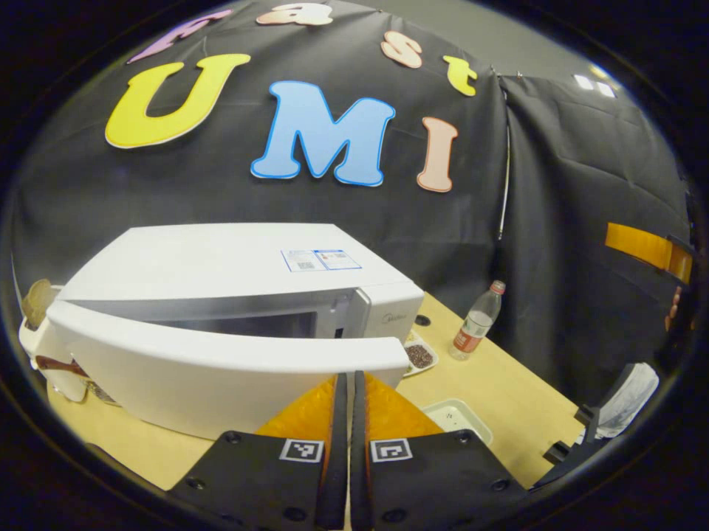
Q: For this image, determine the depth of the spot at [347, 206].
A: 60.2 cm
Q: For this image, determine the depth of the spot at [536, 278].
A: 73.7 cm
Q: For this image, determine the depth of the spot at [391, 322].
A: 25.5 cm
Q: For this image, determine the depth of the white microwave located at [226, 265].
A: 23.0 cm
Q: For this image, determine the depth of the spot at [378, 204].
A: 64.3 cm
Q: For this image, determine the depth of the spot at [545, 335].
A: 70.9 cm
Q: Which is the far one, the spot at [465, 256] or the spot at [396, 249]?
A: the spot at [465, 256]
Q: Can you measure the spot at [536, 278] to the spot at [378, 204]?
A: 70.9 cm
